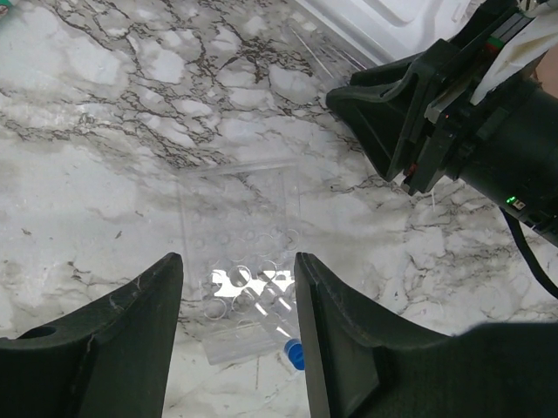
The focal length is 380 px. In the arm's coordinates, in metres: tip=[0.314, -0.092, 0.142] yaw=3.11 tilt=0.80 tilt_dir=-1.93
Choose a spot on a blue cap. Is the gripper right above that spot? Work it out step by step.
Blue cap: at (292, 348)
Going straight down, the gripper lands at: (190, 219)
Error right in the image: about 0.046 m
Error up in the image: about -0.070 m
Image right, in the arm's axes = (cos(yaw), sin(yaw)) = (cos(3.11), sin(3.11)) = (-1.000, 0.032)
Image up, in the arm's axes = (-sin(yaw), cos(yaw)) = (-0.032, -1.000)
Move = error right * image right + error up * image up = 0.046 * (-1.000, 0.032) + (-0.070) * (-0.032, -1.000) = (-0.044, 0.071) m
Goal = tip + move = (0.314, -0.092) + (-0.044, 0.071) = (0.270, -0.021) m
Length of the move = sqrt((-0.044)^2 + 0.071^2) = 0.084 m
Lined up (within 0.02 m)? 0.084 >= 0.02, so no
